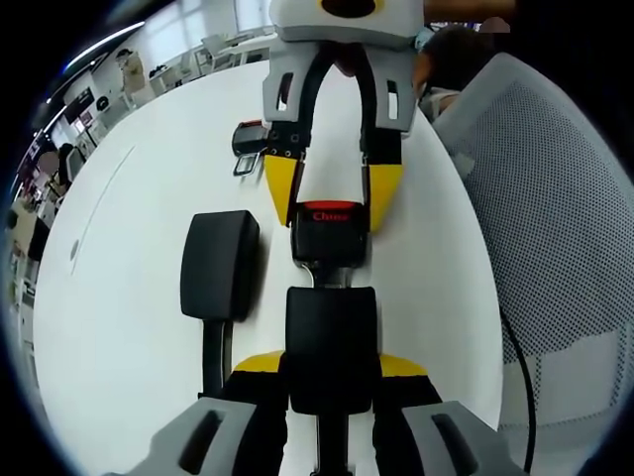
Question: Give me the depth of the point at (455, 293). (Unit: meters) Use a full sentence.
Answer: Measured from the camera, the point at (455, 293) is 0.149 m away.

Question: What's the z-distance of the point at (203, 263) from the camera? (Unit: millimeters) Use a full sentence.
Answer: The range from the camera to the point at (203, 263) is 129 mm.

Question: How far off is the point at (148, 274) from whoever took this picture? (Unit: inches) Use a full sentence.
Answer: The camera is separated from the point at (148, 274) by 6.0 in.

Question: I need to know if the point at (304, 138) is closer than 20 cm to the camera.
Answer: Yes.

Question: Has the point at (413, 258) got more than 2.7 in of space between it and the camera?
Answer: Yes.

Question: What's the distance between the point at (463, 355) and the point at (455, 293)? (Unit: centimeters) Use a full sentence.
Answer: In the real scene, the point at (463, 355) and the point at (455, 293) are separated by 5.4 cm, point to point.

